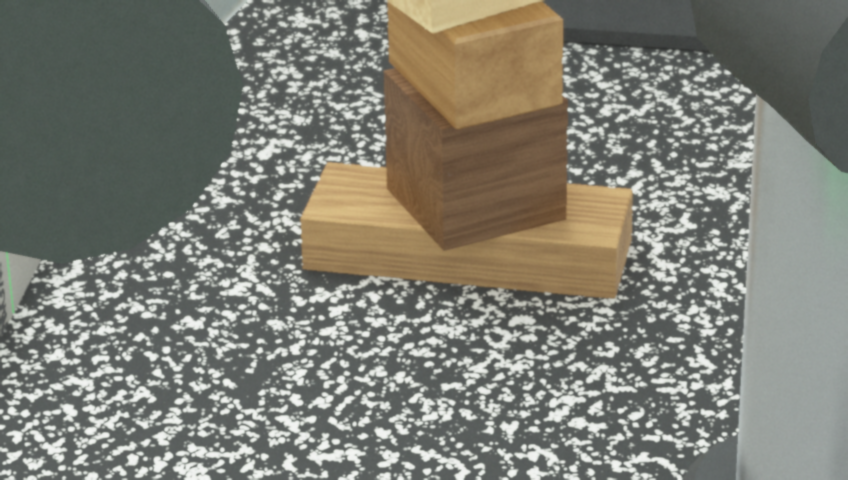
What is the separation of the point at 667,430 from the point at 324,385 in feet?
0.39

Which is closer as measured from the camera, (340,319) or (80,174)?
(80,174)

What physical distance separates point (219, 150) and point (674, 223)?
523 mm

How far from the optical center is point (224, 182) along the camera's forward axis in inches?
41.60

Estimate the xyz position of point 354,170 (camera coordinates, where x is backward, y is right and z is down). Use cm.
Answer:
(-101.8, -2.6, -2.6)

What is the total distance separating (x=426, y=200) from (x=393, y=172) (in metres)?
0.03

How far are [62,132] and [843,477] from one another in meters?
0.35

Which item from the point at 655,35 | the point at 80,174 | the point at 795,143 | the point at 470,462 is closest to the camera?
the point at 80,174

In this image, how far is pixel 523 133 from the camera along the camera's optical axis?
95.9 centimetres

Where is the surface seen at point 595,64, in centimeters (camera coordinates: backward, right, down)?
(-113.5, 7.0, -7.2)

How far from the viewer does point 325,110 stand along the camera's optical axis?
3.624 ft

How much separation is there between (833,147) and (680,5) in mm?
445

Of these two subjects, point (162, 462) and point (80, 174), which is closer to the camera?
point (80, 174)

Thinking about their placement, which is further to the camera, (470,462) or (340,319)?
(340,319)

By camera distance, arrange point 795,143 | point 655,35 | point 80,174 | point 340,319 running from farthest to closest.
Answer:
point 655,35, point 340,319, point 795,143, point 80,174

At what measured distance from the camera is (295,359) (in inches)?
37.45

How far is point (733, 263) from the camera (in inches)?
39.39

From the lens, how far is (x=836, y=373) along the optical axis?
77.4 centimetres

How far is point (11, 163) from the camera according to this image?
50.3 centimetres

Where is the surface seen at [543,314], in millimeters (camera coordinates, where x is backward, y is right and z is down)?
(-973, 42, 26)

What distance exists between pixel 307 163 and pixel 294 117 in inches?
1.49

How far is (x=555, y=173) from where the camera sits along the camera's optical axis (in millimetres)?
973

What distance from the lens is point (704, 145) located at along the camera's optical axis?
1.07 metres
